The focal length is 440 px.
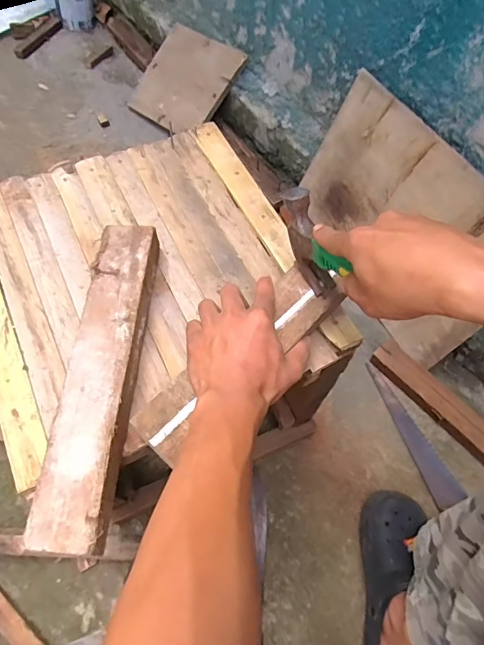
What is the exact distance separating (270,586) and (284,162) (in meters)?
0.890

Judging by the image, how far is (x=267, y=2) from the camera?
94.4 centimetres

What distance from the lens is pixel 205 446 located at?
30.1 cm

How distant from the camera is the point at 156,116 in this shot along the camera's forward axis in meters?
1.140

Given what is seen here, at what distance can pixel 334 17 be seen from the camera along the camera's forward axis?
83.5 centimetres

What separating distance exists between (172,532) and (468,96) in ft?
2.569

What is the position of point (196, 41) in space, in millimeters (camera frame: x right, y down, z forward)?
(-115, -706, 1116)

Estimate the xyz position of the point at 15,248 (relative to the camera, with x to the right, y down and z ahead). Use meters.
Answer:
(-0.266, -0.086, 0.522)

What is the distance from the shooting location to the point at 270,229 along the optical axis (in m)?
0.542

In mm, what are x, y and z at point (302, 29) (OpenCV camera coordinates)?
(123, -603, 912)

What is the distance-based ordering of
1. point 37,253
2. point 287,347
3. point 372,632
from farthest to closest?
point 372,632
point 37,253
point 287,347

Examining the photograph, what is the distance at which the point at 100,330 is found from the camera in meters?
0.438

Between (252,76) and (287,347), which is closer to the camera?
(287,347)

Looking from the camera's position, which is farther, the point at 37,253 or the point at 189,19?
the point at 189,19

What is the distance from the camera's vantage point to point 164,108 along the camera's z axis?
1.131 meters

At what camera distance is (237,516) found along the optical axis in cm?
25.7

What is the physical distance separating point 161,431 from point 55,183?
0.363 m

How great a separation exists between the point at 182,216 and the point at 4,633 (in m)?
0.673

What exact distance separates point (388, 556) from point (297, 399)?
0.907 feet

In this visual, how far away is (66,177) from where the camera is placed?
56.9cm

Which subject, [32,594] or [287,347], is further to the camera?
[32,594]

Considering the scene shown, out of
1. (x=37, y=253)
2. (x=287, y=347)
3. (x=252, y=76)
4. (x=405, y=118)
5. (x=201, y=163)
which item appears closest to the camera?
(x=287, y=347)

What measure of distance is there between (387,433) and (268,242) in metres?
0.500
